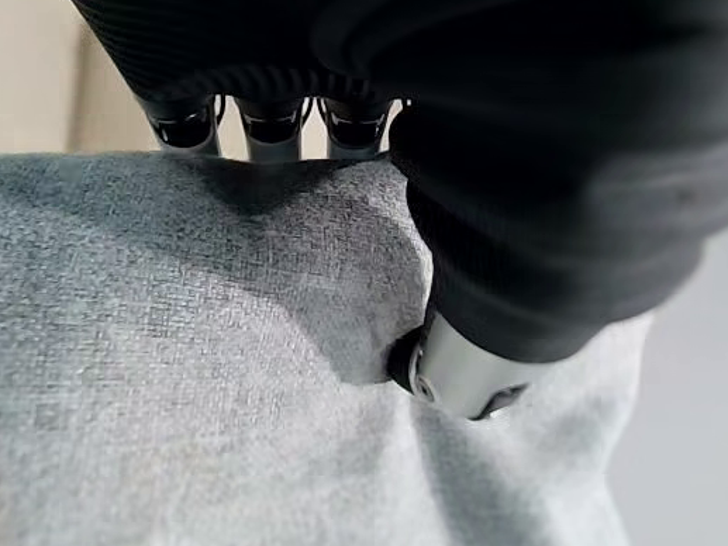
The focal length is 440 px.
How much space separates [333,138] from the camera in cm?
13.9

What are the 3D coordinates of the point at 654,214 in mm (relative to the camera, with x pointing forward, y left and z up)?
(58, -36, 7)

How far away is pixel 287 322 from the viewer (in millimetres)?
97

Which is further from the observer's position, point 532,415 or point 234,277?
point 532,415

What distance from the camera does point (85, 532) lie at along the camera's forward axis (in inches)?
3.20

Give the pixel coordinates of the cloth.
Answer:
(162,414)

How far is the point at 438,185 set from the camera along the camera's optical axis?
7.0 centimetres

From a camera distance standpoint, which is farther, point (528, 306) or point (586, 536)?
point (586, 536)

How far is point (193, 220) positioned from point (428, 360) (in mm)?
58

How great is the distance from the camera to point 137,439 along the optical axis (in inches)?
3.54

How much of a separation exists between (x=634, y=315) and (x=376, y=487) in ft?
0.23

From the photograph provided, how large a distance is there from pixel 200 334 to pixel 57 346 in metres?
0.03

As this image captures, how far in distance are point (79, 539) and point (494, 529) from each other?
10.0 centimetres

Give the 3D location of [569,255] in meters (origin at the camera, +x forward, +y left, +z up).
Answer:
(0.062, -0.028, 0.002)

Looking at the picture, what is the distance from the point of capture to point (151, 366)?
0.09 meters

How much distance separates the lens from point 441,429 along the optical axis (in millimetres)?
119

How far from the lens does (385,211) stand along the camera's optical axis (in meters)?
0.11
